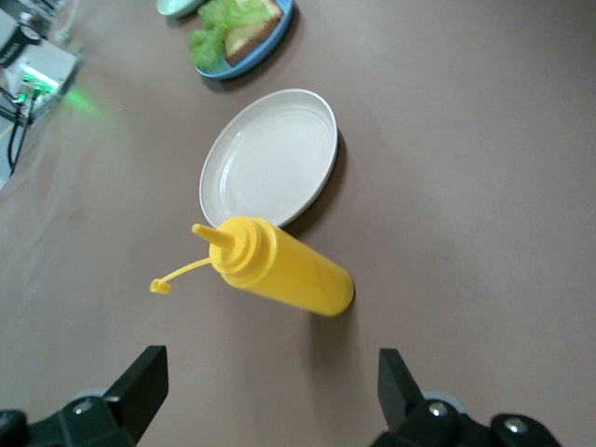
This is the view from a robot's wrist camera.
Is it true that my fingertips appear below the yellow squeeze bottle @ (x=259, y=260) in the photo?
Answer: Yes.
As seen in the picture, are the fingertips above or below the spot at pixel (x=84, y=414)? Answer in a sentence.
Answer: The fingertips appear above the spot at pixel (x=84, y=414) in the picture.
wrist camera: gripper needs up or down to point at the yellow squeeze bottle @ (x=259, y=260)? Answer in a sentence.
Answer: Pointing the TCP at the yellow squeeze bottle @ (x=259, y=260) means moving it in the image up.
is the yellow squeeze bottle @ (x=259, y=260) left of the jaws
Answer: yes
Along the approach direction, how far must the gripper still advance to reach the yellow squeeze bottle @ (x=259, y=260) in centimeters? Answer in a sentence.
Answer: The approach depth from the fingertips to the yellow squeeze bottle @ (x=259, y=260) is about 5.8 centimeters.
